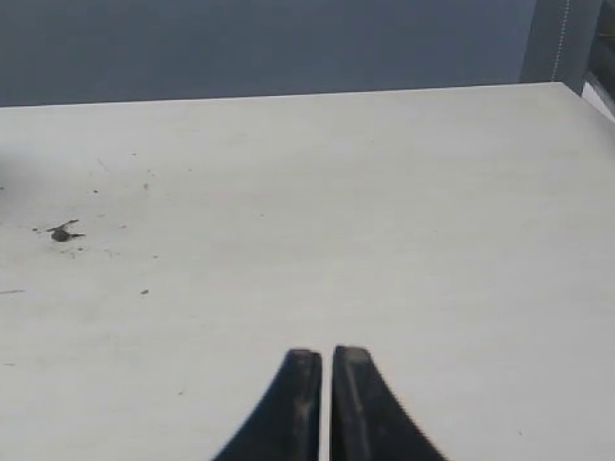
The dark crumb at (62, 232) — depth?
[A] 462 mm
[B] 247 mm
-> A
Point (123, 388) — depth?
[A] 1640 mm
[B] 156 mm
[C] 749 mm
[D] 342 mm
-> D
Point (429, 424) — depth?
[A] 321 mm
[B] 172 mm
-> A
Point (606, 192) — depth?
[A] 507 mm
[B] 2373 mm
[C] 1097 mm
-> A
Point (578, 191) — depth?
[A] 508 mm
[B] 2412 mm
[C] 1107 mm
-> A
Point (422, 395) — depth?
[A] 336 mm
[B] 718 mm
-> A
